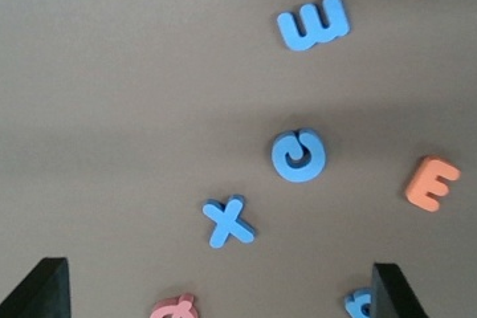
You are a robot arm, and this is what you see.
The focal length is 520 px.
Q1. Nudging the orange letter at pixel column 432, row 167 sideways with fingers on its left side in the camera's view: away from the gripper or toward the gripper?
A1. away from the gripper

Q2. To grab the orange letter at pixel column 432, row 167, should the gripper move toward the right or left side of the image?
A2. right

